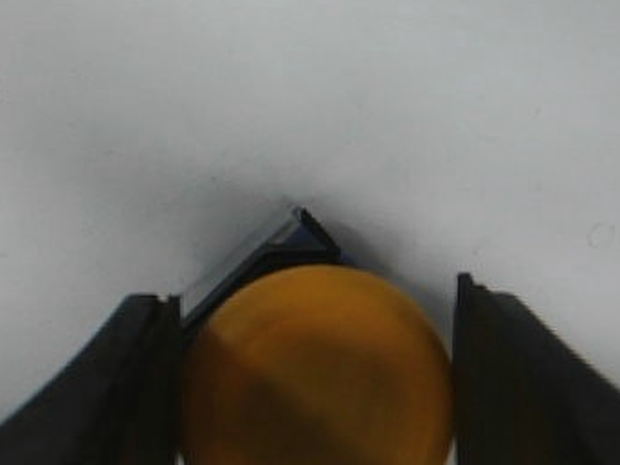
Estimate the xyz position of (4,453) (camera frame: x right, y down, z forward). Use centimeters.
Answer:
(-2.7, 2.0, 8.2)

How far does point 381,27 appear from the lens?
19.2 cm

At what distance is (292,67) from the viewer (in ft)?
0.625

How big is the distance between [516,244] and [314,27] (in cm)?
6.6

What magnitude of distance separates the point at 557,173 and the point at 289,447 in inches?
4.20

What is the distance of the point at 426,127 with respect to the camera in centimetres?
19.4

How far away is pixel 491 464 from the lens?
0.110 m

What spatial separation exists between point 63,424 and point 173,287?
105 mm

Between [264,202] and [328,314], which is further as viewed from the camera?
[264,202]

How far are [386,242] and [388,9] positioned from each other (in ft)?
0.168

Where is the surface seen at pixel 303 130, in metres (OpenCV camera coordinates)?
(-0.001, -0.022, 0.192)

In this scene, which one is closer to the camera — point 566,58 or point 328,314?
point 328,314

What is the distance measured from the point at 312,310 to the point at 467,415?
0.081ft

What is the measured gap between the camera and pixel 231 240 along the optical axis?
19.2cm

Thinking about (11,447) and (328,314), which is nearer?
(11,447)

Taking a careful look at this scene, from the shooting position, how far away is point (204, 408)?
0.388ft

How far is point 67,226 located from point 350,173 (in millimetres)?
62

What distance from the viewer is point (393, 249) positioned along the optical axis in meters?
0.196

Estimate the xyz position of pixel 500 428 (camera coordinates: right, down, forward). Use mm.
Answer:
(22, 23, 107)

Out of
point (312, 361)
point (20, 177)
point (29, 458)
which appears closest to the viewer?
point (29, 458)

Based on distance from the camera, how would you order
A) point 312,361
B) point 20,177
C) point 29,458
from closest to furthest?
1. point 29,458
2. point 312,361
3. point 20,177

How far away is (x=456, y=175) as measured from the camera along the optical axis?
0.196 m

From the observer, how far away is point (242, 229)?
19.2cm
